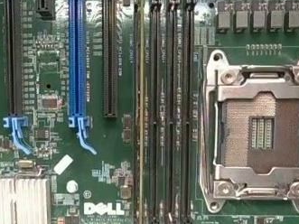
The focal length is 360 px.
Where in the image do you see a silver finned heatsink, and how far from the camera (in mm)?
[12, 210], 220 mm

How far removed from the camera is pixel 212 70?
233 millimetres

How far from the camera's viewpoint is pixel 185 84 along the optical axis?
0.232m

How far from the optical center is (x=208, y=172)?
9.14 inches

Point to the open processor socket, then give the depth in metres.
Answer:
[262,134], 0.235 metres

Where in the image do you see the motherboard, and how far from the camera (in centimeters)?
(117, 184), 23.2 centimeters

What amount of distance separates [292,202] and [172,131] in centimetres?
9.1

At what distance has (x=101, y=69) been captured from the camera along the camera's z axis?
0.755 ft

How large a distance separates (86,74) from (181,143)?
0.247ft

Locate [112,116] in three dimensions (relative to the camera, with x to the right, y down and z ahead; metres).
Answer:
(-0.023, 0.003, 0.223)

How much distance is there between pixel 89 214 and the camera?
23.1 centimetres

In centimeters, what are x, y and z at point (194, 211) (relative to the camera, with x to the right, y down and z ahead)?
(3.0, 6.5, 23.5)

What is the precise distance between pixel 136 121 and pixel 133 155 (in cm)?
2.2

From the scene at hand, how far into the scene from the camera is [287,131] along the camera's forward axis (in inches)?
9.25

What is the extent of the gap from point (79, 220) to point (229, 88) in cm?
12.9

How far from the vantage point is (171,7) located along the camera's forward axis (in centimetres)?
22.8

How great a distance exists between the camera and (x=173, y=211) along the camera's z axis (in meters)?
0.231
